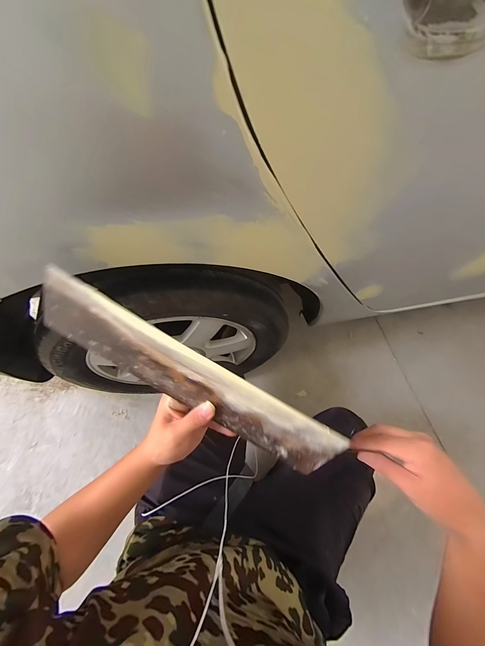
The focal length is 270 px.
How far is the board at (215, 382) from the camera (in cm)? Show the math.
Opposite edges: (42, 291), (333, 459)
Actual size ≈ 38.5 cm
Size in pixels = √((333 - 42)² + (459 - 291)²) = 336 px
Depth = focal length · actual size / size in pixels = 270 · 38.5 / 336 = 30.9 cm
